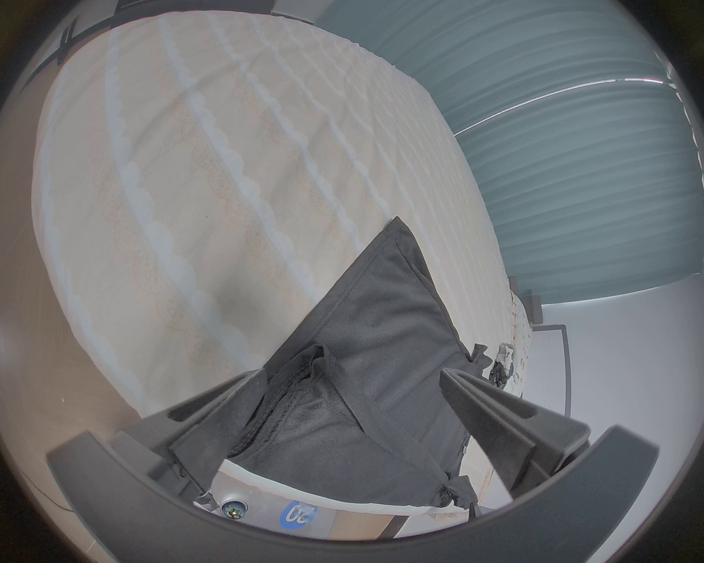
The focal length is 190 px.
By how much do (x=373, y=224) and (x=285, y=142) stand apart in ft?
0.443

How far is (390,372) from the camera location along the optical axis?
205 millimetres

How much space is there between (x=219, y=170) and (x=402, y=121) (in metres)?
0.446

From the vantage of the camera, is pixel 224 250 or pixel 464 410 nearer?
pixel 464 410

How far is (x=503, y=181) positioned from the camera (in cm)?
105.9

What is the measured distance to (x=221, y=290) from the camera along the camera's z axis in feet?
0.375

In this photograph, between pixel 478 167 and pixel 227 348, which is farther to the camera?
pixel 478 167

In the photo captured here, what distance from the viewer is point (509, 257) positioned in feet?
4.499

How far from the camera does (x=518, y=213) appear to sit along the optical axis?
3.687 ft

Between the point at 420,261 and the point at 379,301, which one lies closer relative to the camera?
the point at 379,301

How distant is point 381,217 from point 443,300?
19.9cm

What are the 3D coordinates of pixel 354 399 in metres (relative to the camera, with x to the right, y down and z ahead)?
(0.003, 0.115, 0.168)

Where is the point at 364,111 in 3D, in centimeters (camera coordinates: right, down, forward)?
(2.2, -29.8, 26.2)

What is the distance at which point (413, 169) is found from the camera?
0.336 m

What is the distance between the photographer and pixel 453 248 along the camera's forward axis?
0.402 m

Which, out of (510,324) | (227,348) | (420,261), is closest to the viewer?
(227,348)

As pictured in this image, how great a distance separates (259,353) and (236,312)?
0.034 meters

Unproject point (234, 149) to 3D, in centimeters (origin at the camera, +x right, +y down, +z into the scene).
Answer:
(-9.9, -11.3, 12.5)

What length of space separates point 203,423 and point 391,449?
0.795ft

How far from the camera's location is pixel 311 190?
0.175m

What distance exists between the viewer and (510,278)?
1.468m

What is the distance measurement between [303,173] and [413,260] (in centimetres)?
17.8

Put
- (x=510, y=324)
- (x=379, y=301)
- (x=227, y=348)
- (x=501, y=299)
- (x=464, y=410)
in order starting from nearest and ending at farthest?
(x=464, y=410)
(x=227, y=348)
(x=379, y=301)
(x=501, y=299)
(x=510, y=324)
